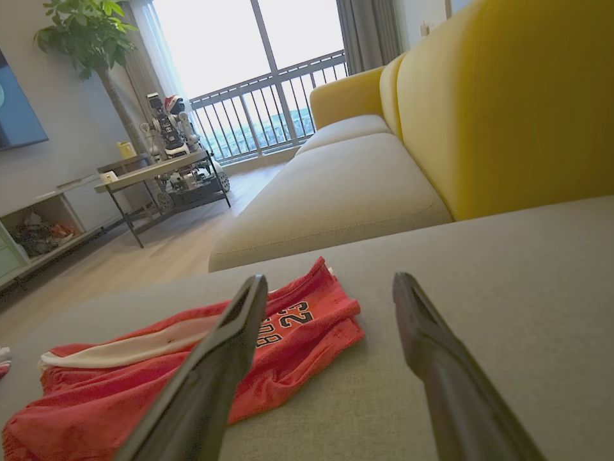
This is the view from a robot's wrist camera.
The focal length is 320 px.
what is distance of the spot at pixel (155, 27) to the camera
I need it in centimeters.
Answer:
About 314.8 cm from the camera.
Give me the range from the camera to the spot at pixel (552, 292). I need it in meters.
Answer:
Roughly 0.256 m from the viewpoint.
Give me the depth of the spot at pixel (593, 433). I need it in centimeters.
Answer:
15.8 cm from the camera.
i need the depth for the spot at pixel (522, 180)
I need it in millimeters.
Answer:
483 mm, roughly.
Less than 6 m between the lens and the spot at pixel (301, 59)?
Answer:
yes
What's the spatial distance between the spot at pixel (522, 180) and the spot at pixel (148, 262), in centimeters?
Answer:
Best guess: 179.0 cm.
